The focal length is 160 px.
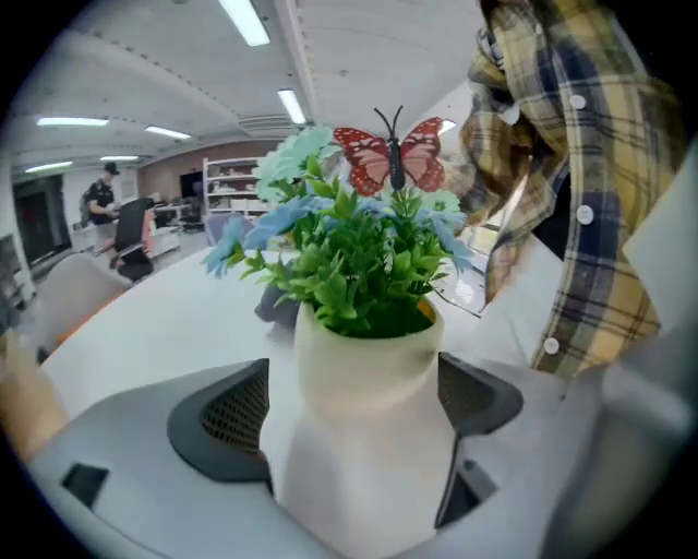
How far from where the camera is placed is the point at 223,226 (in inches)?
25.40

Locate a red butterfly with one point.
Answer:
[389,159]

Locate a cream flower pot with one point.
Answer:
(365, 404)
